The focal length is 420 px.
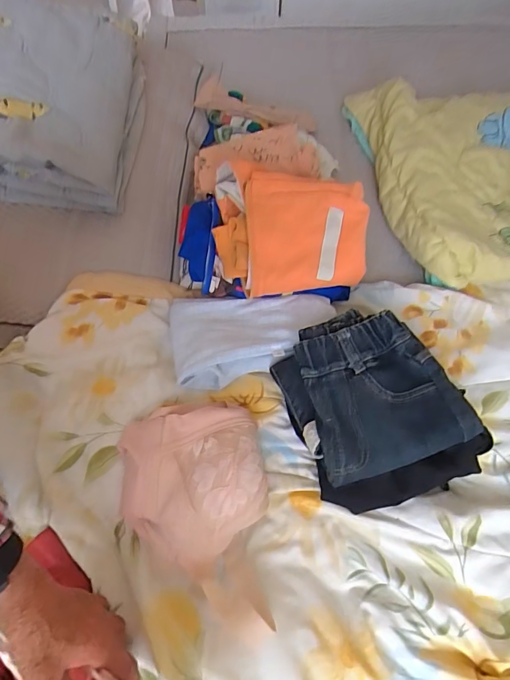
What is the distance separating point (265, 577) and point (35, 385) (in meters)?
0.340

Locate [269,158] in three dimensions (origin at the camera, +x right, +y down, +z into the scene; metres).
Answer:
(0.023, -0.298, 0.687)

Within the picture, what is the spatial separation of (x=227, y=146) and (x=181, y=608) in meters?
0.655

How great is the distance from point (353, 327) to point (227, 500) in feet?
0.769

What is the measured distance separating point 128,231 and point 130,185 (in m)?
0.066

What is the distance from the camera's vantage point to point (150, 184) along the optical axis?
63.6 cm

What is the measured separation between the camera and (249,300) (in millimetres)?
581

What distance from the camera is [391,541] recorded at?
18.24 inches

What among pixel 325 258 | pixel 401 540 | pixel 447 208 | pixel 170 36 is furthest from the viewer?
pixel 170 36

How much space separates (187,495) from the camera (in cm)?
42.4

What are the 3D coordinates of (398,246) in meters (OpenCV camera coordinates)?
(0.242, -0.157, 0.707)

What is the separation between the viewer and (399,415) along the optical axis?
0.447 m

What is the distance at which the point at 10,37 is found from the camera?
24.31 inches

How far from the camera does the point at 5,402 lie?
1.601 ft

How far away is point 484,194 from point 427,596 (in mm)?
610

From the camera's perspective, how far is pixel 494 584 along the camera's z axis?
1.420ft

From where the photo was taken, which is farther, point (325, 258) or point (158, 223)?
point (158, 223)

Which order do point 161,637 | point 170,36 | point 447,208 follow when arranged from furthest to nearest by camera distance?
1. point 170,36
2. point 447,208
3. point 161,637

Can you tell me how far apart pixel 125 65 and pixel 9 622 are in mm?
718

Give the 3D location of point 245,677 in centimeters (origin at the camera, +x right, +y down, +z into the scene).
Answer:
(-0.9, 31.6, 39.3)

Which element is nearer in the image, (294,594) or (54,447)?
(294,594)

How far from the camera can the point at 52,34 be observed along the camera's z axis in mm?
616

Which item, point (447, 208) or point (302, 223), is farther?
point (447, 208)
